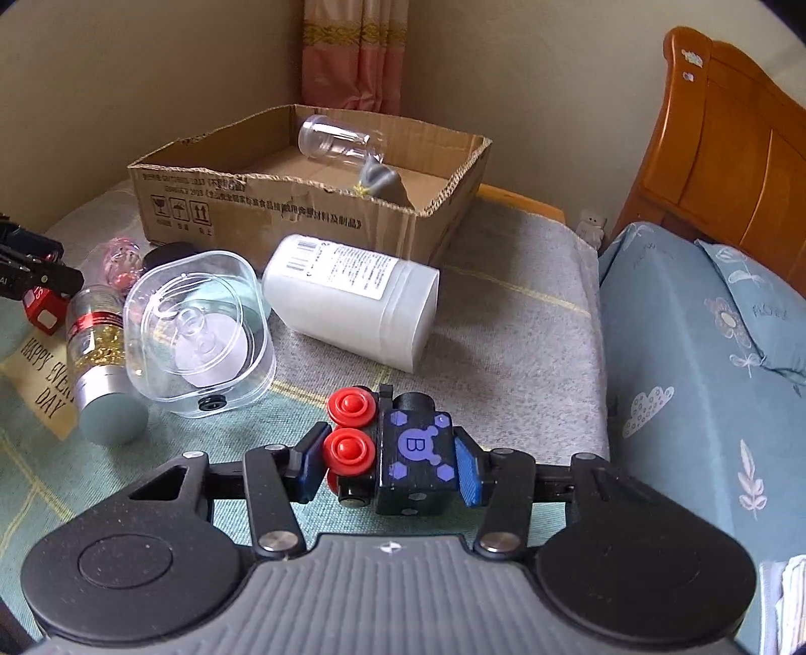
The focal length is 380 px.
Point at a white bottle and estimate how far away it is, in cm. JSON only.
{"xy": [352, 302], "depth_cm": 16.9}
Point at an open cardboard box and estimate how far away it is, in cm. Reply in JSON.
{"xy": [282, 212], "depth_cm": 21.1}
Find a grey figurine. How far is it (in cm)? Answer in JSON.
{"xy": [382, 179], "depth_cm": 23.2}
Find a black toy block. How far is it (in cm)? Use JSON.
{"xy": [413, 453], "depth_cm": 11.9}
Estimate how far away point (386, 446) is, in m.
0.119
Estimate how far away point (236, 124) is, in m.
0.318
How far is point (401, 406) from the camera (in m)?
0.133
